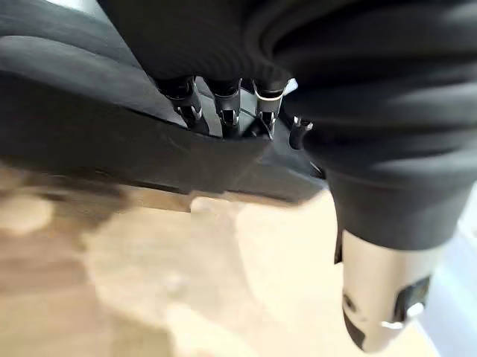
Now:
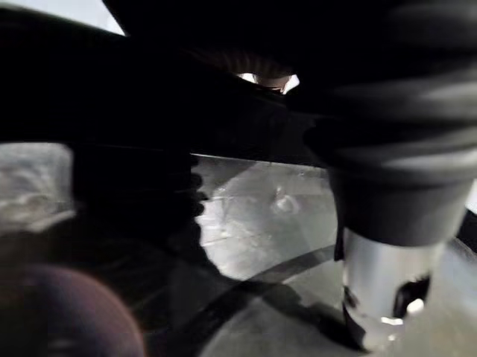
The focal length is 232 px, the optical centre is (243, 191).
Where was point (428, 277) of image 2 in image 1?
on the gripper
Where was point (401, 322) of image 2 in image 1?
on the gripper
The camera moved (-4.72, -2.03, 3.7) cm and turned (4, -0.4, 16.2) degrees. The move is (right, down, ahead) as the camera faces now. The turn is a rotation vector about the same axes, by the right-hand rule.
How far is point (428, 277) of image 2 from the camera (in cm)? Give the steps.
Same point in image 1: it moves with the camera, so can't triangulate
Depth by eye ≈ 7.2 cm
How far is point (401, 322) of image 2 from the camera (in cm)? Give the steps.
Same point in image 1: it moves with the camera, so can't triangulate
Depth by eye ≈ 8.0 cm
